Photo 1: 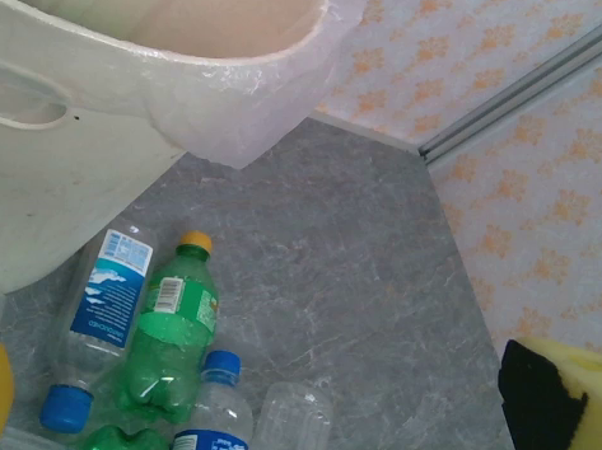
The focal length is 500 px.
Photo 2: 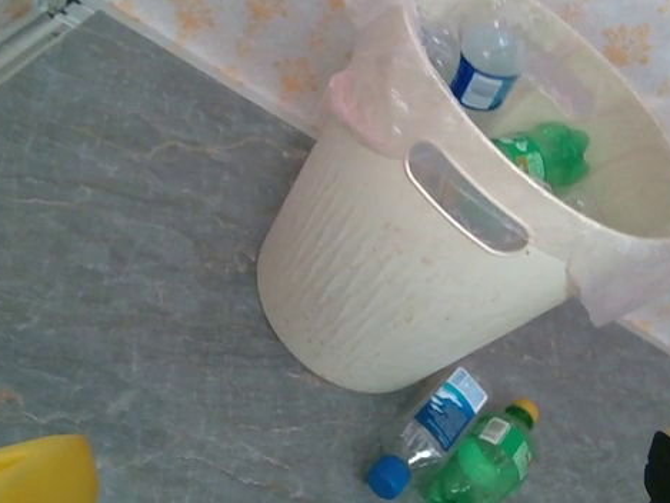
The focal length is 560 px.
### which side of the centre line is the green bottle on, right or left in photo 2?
right

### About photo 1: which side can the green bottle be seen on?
left

